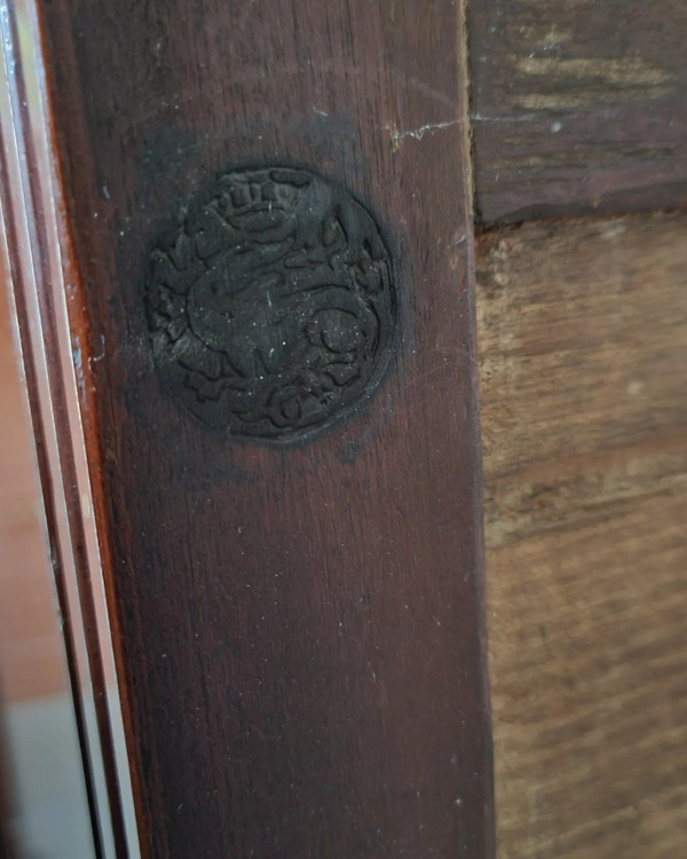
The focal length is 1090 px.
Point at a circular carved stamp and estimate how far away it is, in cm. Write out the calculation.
Location: (270, 302)
Endpoints: (252, 435), (291, 170)
Size in the image = √((291 − 252)² + (435 − 170)²) = 268 px
Physical size ≈ 3.0 cm
Distance = focal length × physical size ÷ size in the image = 1090 × 3.0 ÷ 268 = 12.2 cm
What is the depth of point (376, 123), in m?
0.124
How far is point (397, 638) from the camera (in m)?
0.133
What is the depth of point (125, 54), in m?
0.113
